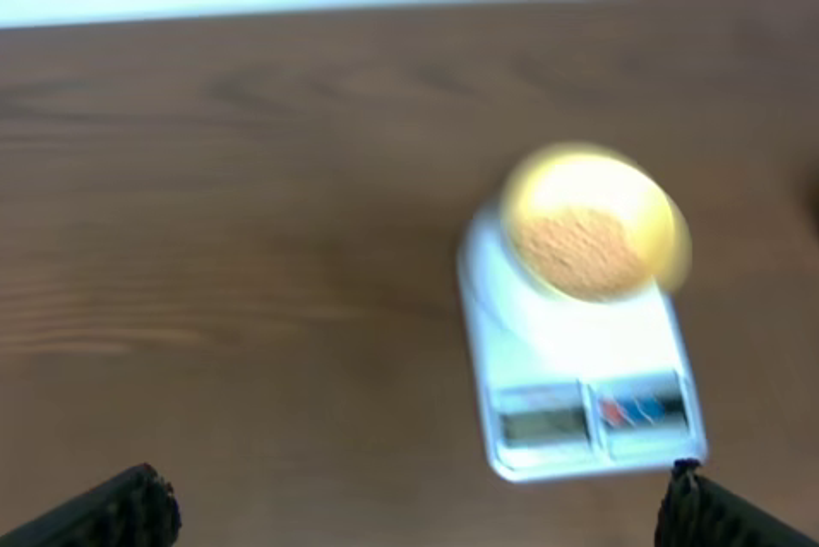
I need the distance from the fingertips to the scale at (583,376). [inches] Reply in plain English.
The distance separating the scale from the fingertips is 13.1 in.
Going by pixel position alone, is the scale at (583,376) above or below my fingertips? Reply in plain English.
In the photo, the scale at (583,376) is above the fingertips.
